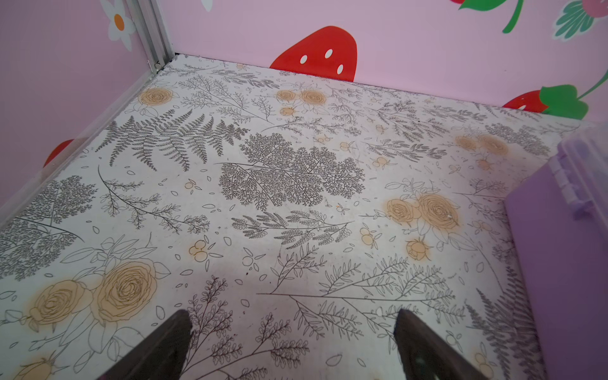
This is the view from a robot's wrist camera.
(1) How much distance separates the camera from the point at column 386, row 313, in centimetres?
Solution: 15.9cm.
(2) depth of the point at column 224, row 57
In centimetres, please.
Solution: 39.3cm.
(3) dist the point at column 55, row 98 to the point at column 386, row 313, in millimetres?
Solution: 409mm.
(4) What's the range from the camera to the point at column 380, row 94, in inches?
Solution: 13.7in.
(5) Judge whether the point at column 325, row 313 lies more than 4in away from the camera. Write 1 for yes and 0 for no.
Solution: 1
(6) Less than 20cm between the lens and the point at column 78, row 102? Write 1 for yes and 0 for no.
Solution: 0
